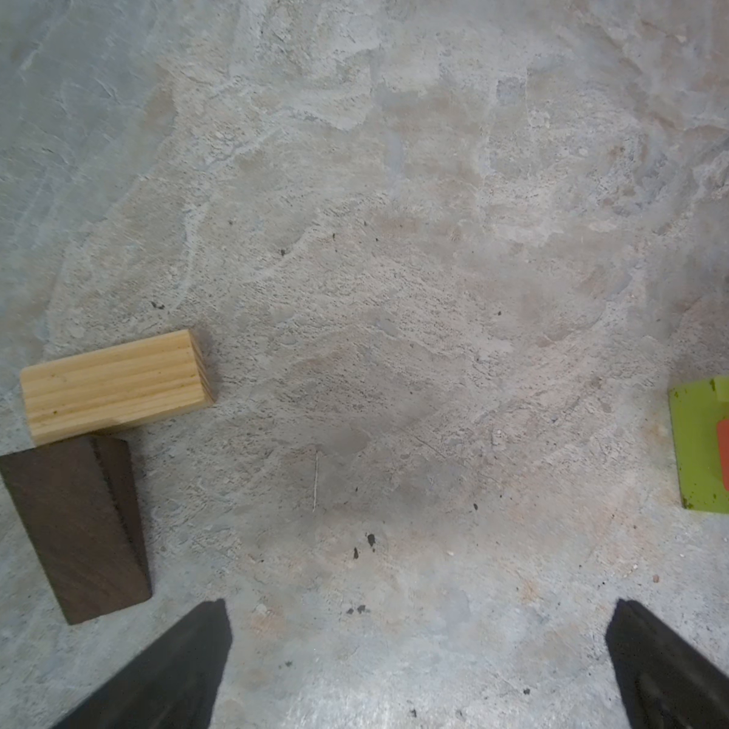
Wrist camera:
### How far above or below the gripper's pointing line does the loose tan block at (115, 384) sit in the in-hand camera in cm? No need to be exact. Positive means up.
+2

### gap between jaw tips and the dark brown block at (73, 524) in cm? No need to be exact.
13

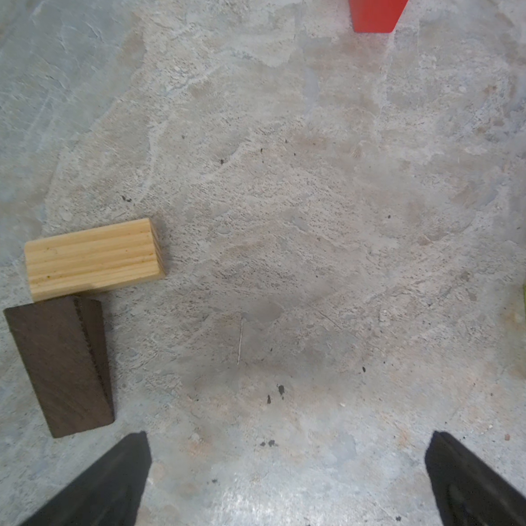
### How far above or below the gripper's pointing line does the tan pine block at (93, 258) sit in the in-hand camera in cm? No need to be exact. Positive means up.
+3

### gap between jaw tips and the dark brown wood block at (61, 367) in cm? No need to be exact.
12

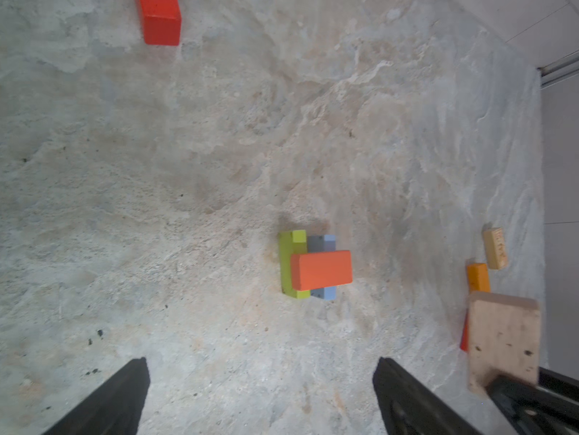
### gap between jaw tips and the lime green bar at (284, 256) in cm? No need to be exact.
15

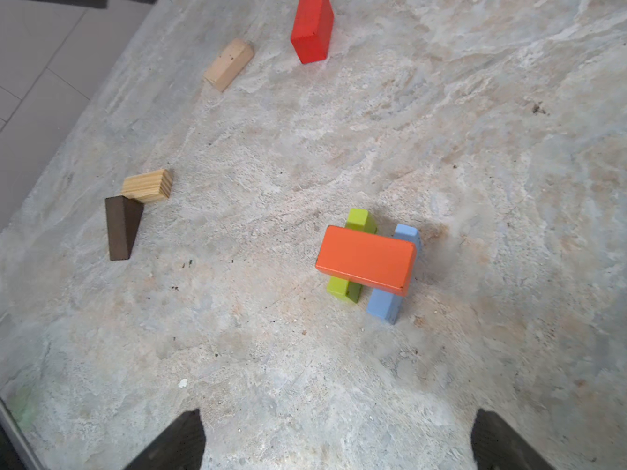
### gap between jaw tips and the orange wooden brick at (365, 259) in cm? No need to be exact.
11

